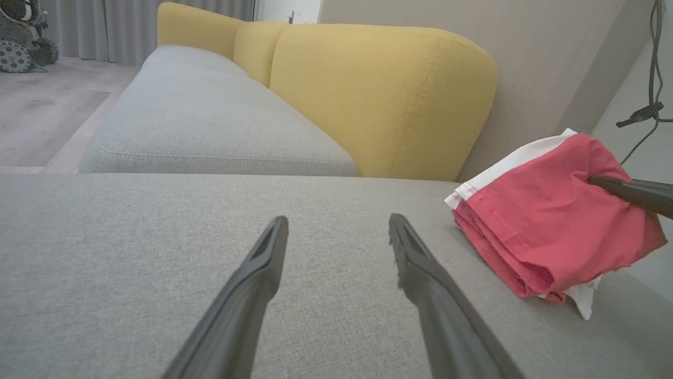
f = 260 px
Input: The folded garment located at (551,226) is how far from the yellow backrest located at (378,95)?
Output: 20.0 inches
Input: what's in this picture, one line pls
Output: An open gripper over grey upholstery, with a folded red and white cloth to the right and a yellow sofa backrest behind.
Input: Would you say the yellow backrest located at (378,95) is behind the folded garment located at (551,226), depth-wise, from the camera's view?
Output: Yes
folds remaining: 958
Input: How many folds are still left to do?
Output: 958 folds
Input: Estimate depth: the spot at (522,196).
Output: 11.4 inches
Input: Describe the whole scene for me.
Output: A dark two-fingered gripper is open over a flat grey fabric surface, with a folded red and white cloth at the right that another dark tool tip is touching. Behind it is a grey sofa seat with a yellow backrest. Further back there's a pale wood-look floor, grey curtains and a wheeled machine at the far left, and a dark cable hangs at the upper right.
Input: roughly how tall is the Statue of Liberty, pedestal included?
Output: About 93 metres
